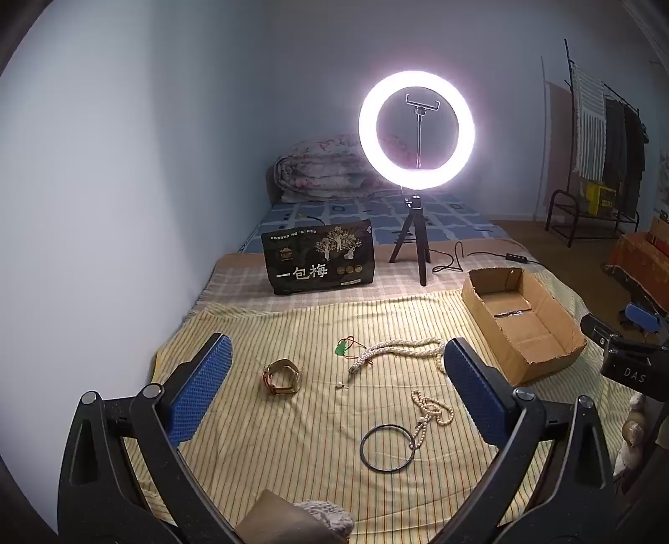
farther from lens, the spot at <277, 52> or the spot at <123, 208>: The spot at <277, 52>.
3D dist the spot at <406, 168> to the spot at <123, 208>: 553 millimeters.
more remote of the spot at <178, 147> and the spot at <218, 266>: The spot at <218, 266>.
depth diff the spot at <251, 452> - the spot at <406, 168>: -248 millimeters.
